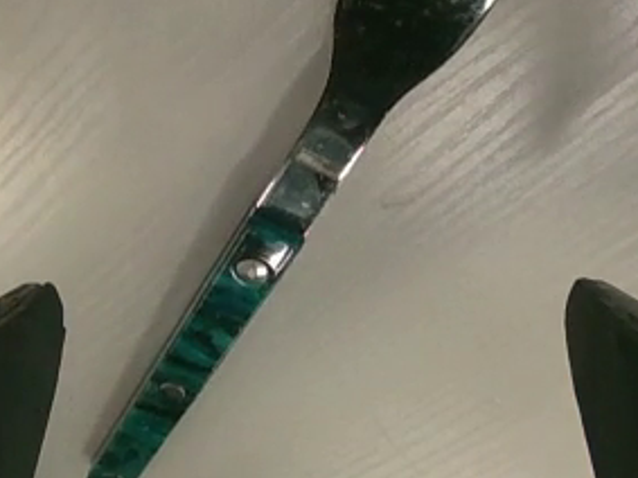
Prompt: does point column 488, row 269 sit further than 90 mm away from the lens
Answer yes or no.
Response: yes

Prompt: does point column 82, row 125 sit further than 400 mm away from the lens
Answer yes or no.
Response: no

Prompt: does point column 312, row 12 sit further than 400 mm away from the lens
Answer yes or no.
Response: no

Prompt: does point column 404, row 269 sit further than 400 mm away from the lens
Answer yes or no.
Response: no

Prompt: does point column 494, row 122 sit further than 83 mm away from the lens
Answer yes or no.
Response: yes

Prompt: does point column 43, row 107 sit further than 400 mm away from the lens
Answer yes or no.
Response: no

